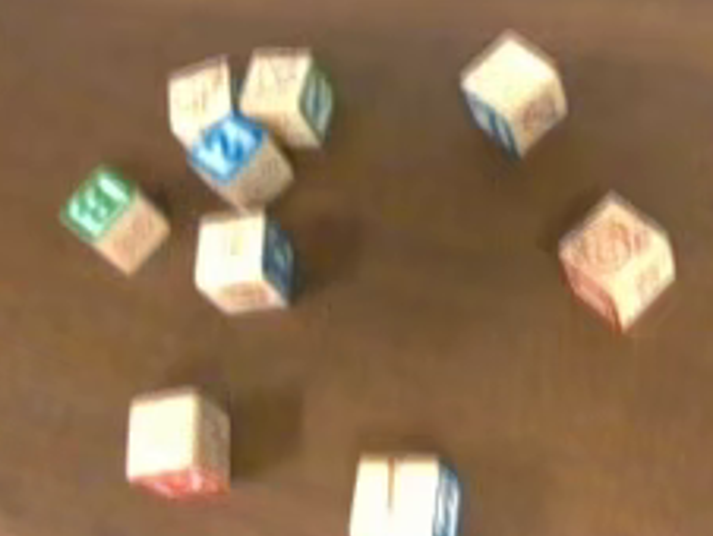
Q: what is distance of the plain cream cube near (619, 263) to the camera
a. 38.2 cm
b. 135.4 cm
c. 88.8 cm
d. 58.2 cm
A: a
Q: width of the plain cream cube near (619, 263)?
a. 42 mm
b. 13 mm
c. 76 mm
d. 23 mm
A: a
